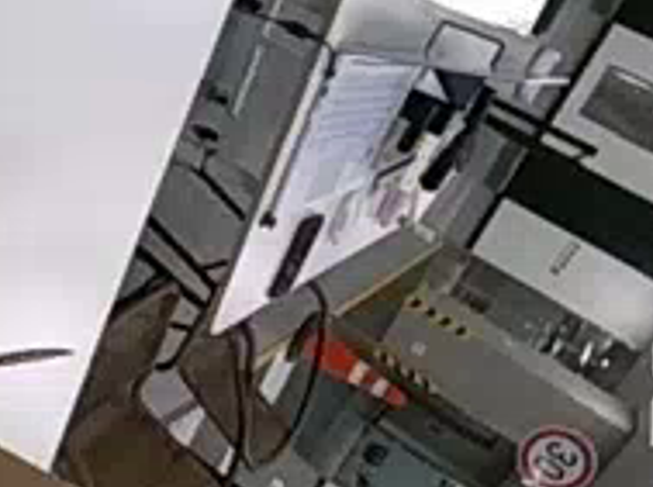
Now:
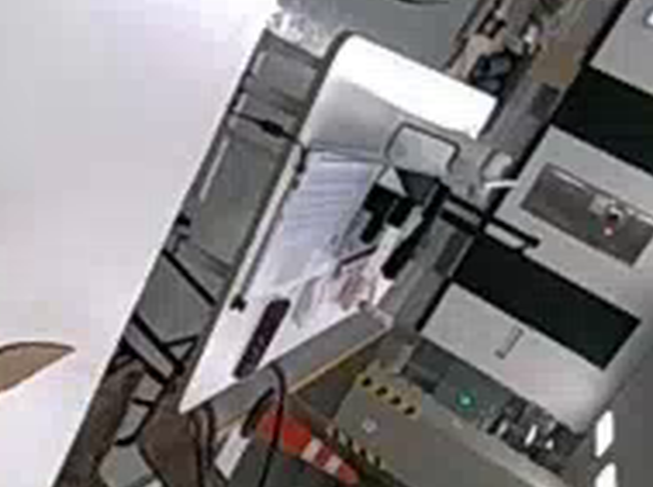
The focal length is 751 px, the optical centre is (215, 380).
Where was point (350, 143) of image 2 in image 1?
[386, 44]
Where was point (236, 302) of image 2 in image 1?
[266, 218]
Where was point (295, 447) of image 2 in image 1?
[340, 370]
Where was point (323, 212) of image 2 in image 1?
[357, 121]
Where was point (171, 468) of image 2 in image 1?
[209, 391]
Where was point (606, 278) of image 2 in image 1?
out of view
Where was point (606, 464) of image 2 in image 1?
out of view
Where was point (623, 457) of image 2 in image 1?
out of view
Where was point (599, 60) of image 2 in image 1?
out of view
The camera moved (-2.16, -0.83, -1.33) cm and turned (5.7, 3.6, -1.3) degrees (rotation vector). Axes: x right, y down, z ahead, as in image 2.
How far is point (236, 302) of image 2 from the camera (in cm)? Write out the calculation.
Match in image 1: (266, 218)
Lens distortion: small
Without the rotation = (266, 218) rotated by (-5.7, -3.6, 1.3) degrees = (221, 296)
Parallax in x = 221 - 236 = -15 px
Pixels from centre = 221 - 215 = 6 px
Depth = (focal length * move right - pixels from centre * move ahead) / parallax = (751 * (-2.16) - 6 * (-1.33)) / (-15) = (-1622.16 - (-7.98)) / (-15) = -1614.18 / (-15) = 107.6 cm
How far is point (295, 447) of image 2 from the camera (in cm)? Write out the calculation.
Match in image 1: (340, 370)
Lens distortion: small
Without the rotation = (340, 370) rotated by (-5.7, -3.6, 1.3) degrees = (292, 447)
Parallax in x = 292 - 295 = -3 px, too small to triangulate
Estimated depth: about 501.4 cm
